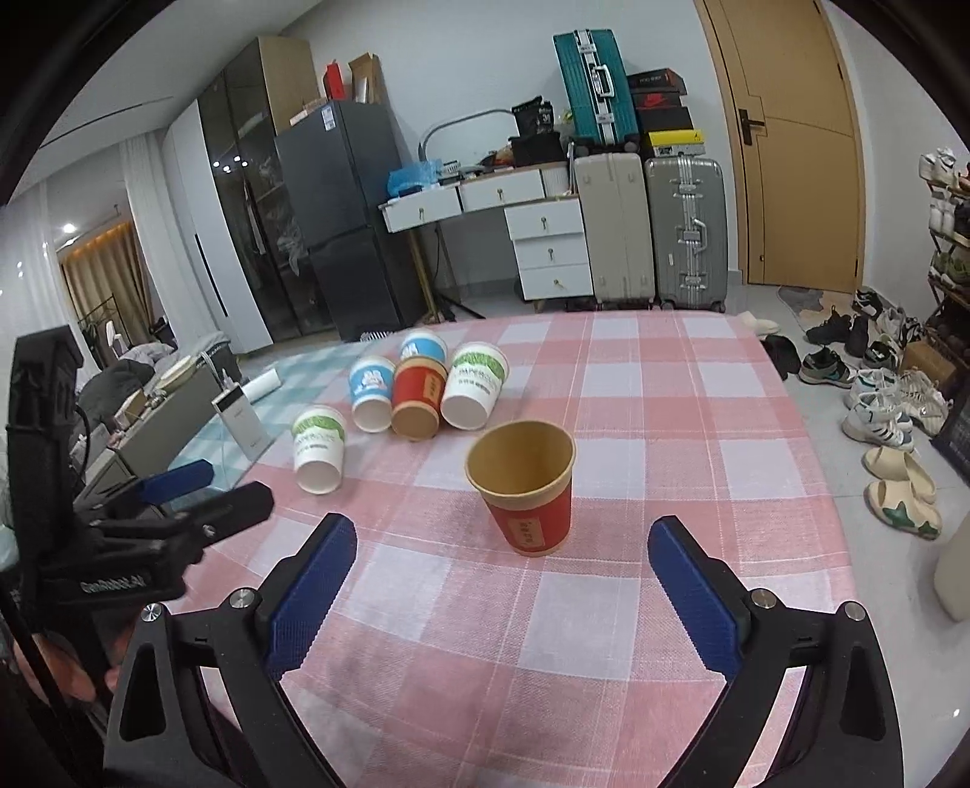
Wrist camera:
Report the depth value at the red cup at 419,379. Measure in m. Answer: Maybe 0.437m.
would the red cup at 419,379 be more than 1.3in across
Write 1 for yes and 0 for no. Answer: 1
